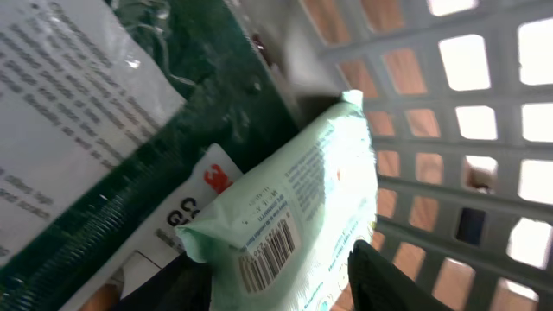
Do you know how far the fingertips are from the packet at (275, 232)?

That's about 0.010 m.

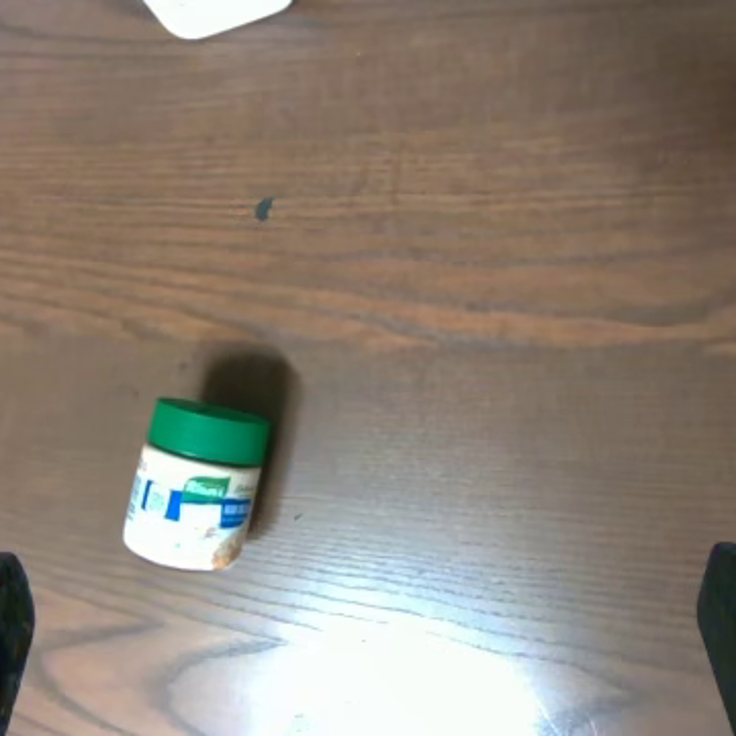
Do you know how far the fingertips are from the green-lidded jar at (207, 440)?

That's about 0.266 m.

